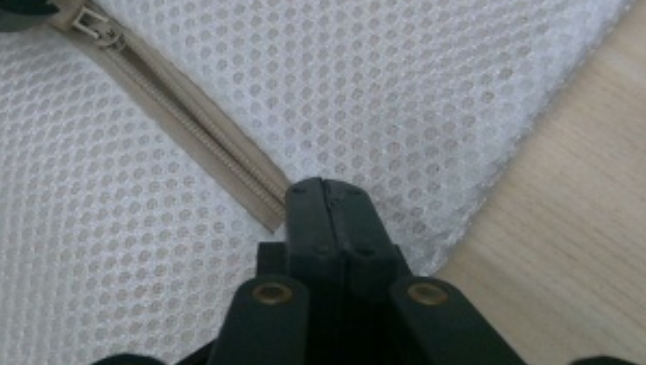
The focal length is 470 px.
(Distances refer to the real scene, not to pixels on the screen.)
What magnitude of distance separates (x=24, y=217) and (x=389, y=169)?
0.094 meters

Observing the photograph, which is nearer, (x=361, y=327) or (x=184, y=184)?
(x=361, y=327)

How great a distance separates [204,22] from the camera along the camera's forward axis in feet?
0.392

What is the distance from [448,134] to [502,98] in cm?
1.5

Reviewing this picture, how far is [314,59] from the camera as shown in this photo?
0.116 metres

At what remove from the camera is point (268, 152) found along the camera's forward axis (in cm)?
11.3

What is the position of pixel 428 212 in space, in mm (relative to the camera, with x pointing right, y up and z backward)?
(23, -7, -105)

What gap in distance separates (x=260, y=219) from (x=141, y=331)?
3.9 cm

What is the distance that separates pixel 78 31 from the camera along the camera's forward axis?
0.120m

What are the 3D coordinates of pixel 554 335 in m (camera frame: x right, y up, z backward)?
(0.049, -0.033, -0.105)

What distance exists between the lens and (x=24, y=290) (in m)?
0.113

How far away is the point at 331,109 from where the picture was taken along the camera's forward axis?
113 mm

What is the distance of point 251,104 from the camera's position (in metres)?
0.115

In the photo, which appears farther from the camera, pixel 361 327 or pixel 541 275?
pixel 541 275

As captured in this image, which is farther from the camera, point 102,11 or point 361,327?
point 102,11

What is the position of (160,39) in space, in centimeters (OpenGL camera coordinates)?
(-4.2, 3.7, -11.9)

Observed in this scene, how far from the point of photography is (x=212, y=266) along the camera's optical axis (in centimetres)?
10.7

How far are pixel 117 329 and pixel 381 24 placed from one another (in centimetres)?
9.7

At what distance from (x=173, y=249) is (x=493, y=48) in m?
0.089

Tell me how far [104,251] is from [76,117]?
37 mm

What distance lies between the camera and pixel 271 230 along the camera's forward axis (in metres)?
0.102
